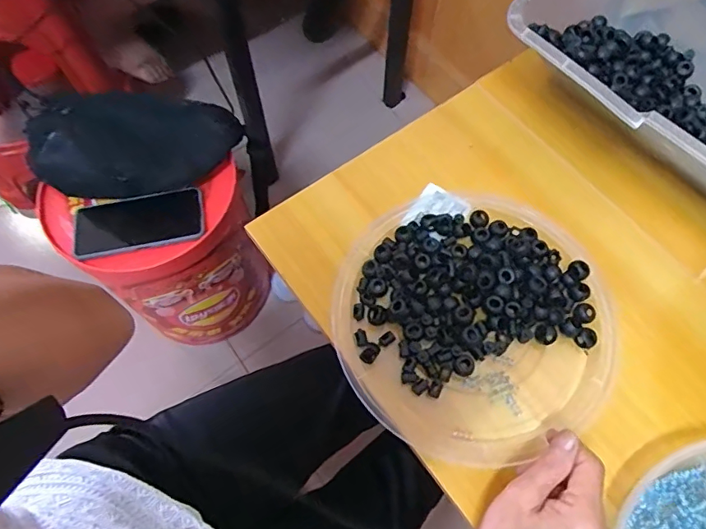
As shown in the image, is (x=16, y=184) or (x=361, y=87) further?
(x=361, y=87)

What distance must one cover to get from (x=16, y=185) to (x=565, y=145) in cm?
97.9

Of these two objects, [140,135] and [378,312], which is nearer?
[378,312]

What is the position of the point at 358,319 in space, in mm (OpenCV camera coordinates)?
(5, 49, 440)

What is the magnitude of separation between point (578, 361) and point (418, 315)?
141 millimetres

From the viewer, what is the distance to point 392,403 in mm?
407

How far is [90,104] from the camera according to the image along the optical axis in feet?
2.194

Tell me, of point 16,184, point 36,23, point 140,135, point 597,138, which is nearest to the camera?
point 597,138

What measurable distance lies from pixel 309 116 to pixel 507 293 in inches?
35.87

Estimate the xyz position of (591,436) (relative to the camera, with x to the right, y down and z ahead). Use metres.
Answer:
(0.194, 0.140, 0.409)

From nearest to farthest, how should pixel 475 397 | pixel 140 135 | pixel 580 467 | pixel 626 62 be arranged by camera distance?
pixel 580 467 → pixel 475 397 → pixel 626 62 → pixel 140 135

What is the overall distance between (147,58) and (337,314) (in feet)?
2.684

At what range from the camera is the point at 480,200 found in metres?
0.478

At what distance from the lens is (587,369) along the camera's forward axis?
0.422m

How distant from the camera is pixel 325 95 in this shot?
1217mm

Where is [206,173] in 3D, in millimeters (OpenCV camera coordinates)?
(-199, -123, 684)

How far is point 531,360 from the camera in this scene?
0.430m

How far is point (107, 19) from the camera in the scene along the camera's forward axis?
101.0 cm

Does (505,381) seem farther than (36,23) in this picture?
No

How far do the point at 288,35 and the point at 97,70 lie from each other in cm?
52.9

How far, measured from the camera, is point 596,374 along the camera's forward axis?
41.4 cm

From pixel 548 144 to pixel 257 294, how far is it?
550 mm

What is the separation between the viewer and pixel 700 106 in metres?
0.488
